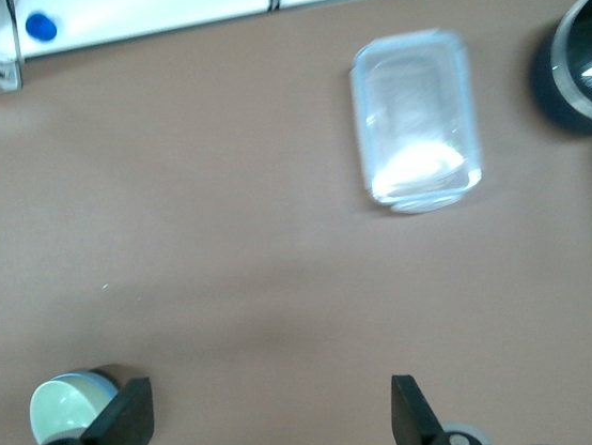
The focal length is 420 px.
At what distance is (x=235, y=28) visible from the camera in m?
0.61

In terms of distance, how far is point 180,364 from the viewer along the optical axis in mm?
628

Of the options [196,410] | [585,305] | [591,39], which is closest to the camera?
[591,39]

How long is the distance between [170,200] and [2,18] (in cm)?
38.9

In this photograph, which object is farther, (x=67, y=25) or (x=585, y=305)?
(x=67, y=25)

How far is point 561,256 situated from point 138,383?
598 mm

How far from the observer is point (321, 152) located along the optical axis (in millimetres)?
601

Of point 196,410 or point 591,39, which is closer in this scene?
point 591,39

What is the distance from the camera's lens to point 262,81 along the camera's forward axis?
0.61 metres

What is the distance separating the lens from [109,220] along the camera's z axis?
639 mm

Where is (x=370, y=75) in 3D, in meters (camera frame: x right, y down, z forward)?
(0.097, -0.192, 0.543)

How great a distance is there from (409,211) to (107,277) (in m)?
0.47

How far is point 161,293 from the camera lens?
63.1cm

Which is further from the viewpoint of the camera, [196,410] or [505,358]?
[196,410]

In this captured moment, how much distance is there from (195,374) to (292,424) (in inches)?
6.48

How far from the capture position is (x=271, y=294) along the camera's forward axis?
2.003 feet

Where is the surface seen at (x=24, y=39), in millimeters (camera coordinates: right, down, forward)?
(-424, -286, 651)

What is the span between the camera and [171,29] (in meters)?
0.62

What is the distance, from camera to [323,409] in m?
0.60

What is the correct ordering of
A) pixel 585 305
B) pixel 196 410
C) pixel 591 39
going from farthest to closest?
pixel 196 410 → pixel 585 305 → pixel 591 39

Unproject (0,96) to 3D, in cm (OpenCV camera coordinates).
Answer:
(-46.8, -19.9, 65.9)

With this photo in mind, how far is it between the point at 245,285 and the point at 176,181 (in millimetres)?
187

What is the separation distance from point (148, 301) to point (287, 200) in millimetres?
266
